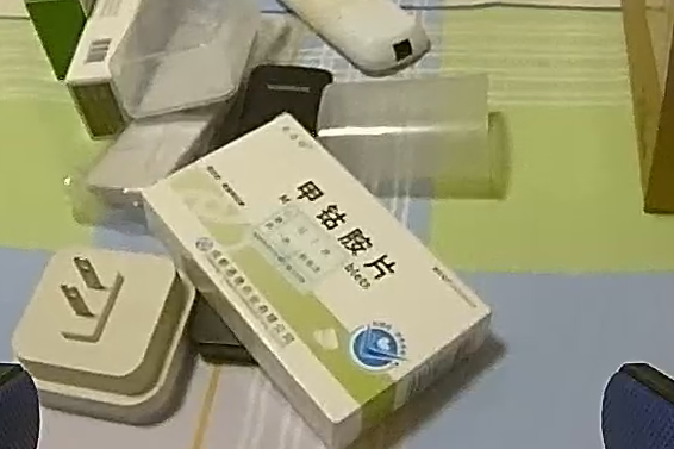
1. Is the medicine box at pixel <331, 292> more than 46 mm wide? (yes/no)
yes
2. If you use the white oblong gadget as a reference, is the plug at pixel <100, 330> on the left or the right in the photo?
left
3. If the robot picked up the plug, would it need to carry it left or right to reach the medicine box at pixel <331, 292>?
right
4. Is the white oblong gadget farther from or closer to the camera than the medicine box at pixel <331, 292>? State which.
farther
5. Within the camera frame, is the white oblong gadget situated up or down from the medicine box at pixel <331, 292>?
up
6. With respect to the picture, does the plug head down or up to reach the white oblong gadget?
up
